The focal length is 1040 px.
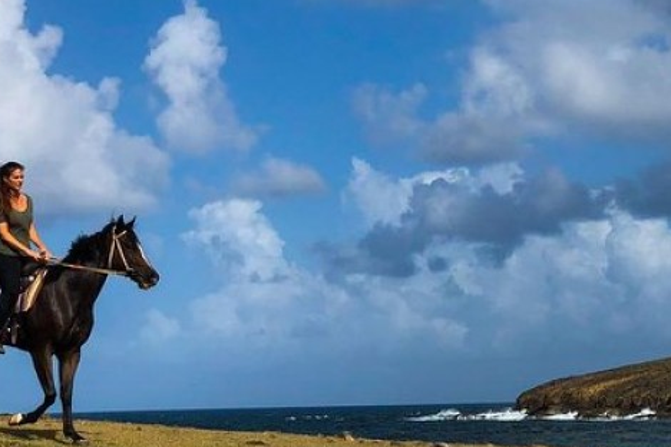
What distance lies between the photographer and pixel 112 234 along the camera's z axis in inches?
786

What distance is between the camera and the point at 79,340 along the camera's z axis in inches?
796

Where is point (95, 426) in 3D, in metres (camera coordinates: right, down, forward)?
(-6.15, 5.21, 27.02)

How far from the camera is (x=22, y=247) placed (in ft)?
63.7

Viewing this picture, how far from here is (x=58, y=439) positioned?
21982mm

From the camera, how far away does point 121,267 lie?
65.3ft

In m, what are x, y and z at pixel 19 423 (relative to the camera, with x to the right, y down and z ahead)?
(-6.58, 4.18, 22.09)

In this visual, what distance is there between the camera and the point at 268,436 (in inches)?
1154

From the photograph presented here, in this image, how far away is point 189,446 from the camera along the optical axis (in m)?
22.8

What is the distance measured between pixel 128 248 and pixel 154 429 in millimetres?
10254

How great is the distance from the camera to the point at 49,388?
20089 mm

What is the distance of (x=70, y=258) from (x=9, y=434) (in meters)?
4.33

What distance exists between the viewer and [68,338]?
788 inches

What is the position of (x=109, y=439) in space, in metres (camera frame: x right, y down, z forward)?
(-4.95, 4.74, 23.10)
